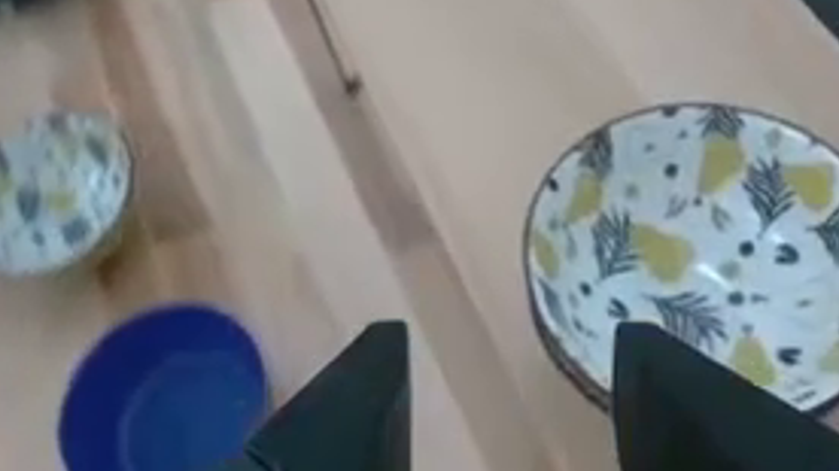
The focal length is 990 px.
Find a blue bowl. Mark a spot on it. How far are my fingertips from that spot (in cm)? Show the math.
Where the fingertips would meet: at (512, 354), depth ≈ 10.9 cm
Blue bowl: at (165, 402), depth ≈ 56.8 cm
Forward = object depth - fingertip depth = 56.8 - 10.9 = 45.9 cm
Right of the fingertips ≈ -15.5 cm
Down from the fingertips ≈ 10.6 cm
Total distance = √(forward² + right² + down²) = √(45.9² + (-15.5)² + 10.6²) = 49.6 cm
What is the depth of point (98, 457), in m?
0.543
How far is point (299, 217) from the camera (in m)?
0.621
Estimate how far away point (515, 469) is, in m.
0.510
